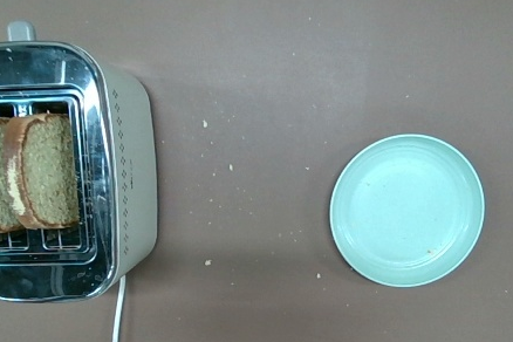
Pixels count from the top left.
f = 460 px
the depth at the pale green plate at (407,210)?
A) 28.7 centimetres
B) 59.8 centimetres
B)
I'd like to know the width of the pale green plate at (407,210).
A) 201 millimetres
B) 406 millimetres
A)
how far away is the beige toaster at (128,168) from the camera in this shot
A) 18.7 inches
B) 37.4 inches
A)
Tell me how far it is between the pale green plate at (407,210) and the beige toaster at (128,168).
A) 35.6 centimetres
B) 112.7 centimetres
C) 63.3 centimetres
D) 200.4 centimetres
A)
